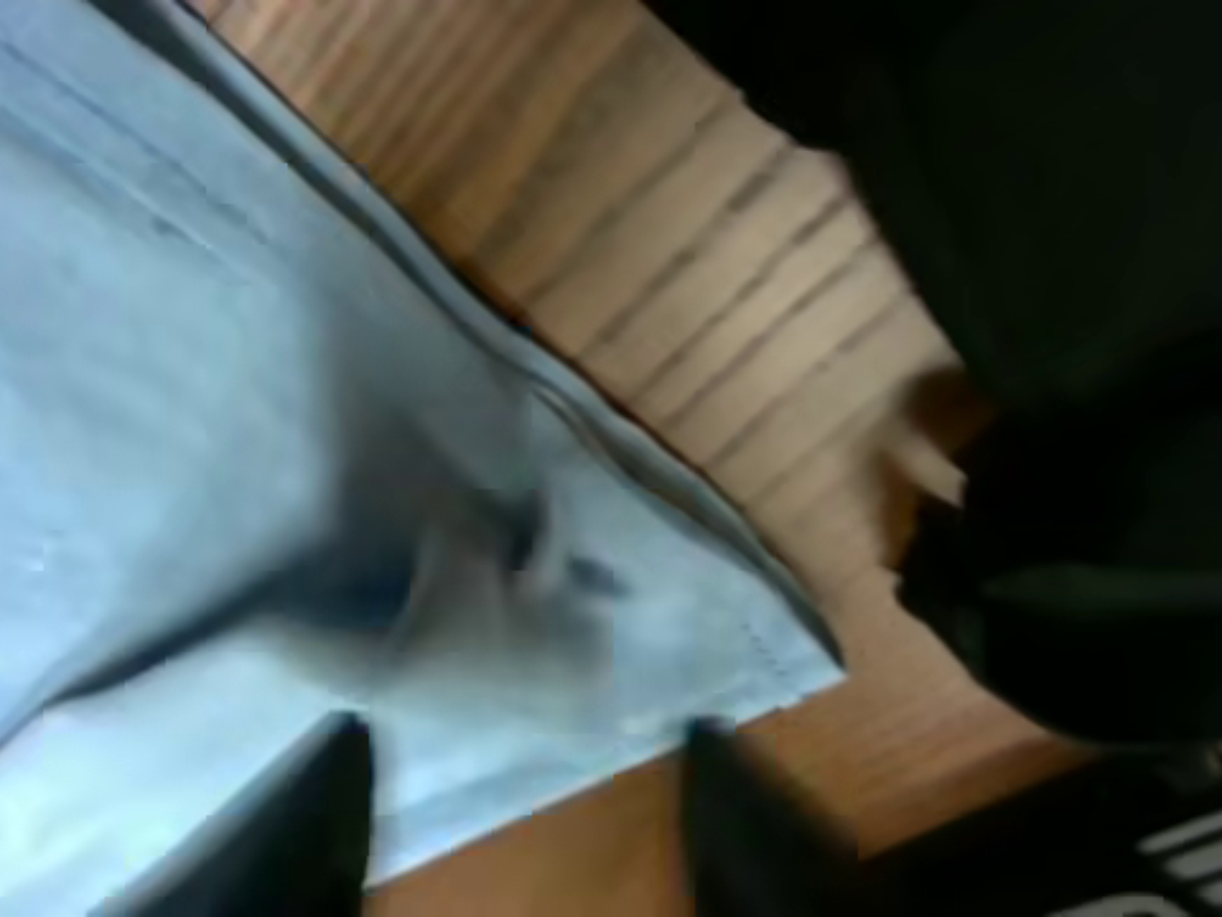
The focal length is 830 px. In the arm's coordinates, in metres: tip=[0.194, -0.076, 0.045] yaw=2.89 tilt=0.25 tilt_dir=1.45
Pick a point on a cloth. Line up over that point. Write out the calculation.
Cloth: at (171, 492)
Where the gripper would land: (515, 472)
Gap right in the picture ≈ -0.057 m
Gap up in the picture ≈ -0.005 m
Picture right, in the arm's axes = (cos(yaw), sin(yaw)) = (cos(2.89), sin(2.89)) = (-0.969, 0.249)
Picture up, in the arm's axes = (-sin(yaw), cos(yaw)) = (-0.249, -0.969)
Move = gap right * picture right + gap up * picture up = -0.057 * (-0.969, 0.249) + (-0.005) * (-0.249, -0.969) = (0.056, -0.009) m
Target = tip + move = (0.194, -0.076) + (0.056, -0.009) = (0.250, -0.085) m
Distance to move = sqrt(0.056^2 + (-0.009)^2) = 0.057 m
Lined up before moving (within 0.02 m)? 0.057 >= 0.02, so no
